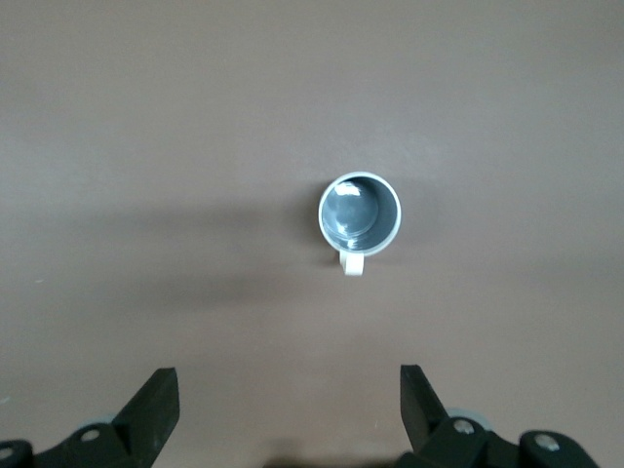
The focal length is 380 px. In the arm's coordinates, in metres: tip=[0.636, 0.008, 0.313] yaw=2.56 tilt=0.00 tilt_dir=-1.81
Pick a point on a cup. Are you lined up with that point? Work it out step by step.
Cup: at (358, 207)
Where the gripper would land: (303, 255)
Offset right in the image ≈ 0.067 m
Offset up in the image ≈ 0.060 m
Image right, in the arm's axes = (cos(yaw), sin(yaw)) = (cos(2.56), sin(2.56)) = (-0.836, 0.549)
Image up, in the arm's axes = (-sin(yaw), cos(yaw)) = (-0.549, -0.836)
Move = offset right · image right + offset up · image up = 0.067 · (-0.836, 0.549) + 0.060 · (-0.549, -0.836) = (-0.089, -0.013) m
Goal = tip + move = (0.636, 0.008) + (-0.089, -0.013) = (0.547, -0.005) m
Distance to move = √((-0.089)² + (-0.013)²) = 0.090 m
Lined up (within 0.02 m)? 0.090 ≥ 0.02, so no
